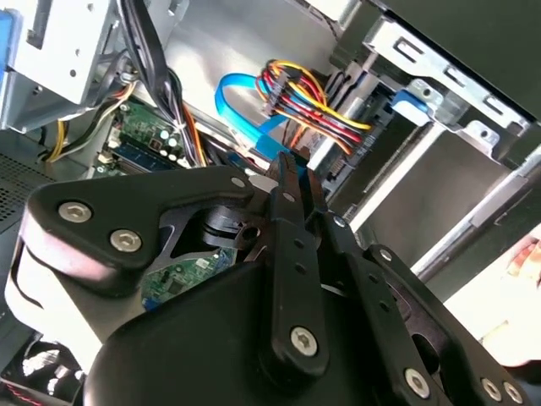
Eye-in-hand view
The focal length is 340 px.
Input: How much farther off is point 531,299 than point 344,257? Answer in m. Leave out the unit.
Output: 0.255
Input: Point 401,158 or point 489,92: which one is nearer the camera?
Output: point 489,92
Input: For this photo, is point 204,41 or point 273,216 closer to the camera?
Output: point 273,216
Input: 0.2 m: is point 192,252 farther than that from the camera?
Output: No.
